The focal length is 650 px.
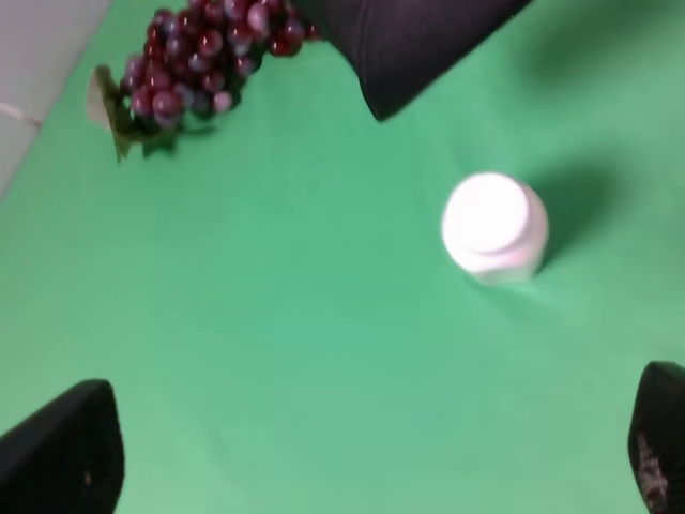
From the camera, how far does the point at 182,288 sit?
1.770 ft

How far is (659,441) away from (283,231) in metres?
0.43

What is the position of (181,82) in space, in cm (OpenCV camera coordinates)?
(-12.1, -12.9, 49.6)

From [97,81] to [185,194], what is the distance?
0.11 meters

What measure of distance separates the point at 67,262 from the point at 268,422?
0.24m

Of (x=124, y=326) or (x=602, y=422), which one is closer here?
(x=602, y=422)

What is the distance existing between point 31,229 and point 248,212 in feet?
0.72

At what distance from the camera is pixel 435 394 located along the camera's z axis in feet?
1.51

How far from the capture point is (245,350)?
1.685 ft

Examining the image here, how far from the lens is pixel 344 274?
49.4 centimetres

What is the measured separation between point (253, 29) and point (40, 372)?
0.35m

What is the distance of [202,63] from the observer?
495mm

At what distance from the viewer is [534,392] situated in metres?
0.44

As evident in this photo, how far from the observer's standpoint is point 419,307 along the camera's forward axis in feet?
1.55

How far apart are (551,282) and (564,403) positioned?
80 millimetres

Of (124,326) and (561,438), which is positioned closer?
(561,438)

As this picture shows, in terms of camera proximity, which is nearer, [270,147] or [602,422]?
[602,422]

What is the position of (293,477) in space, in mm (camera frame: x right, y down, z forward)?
(-35, 166, 488)

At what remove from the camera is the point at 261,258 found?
1.702ft

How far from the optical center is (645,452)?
10.5cm

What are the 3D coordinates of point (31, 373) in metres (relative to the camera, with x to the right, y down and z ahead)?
(-0.273, 0.105, 0.579)
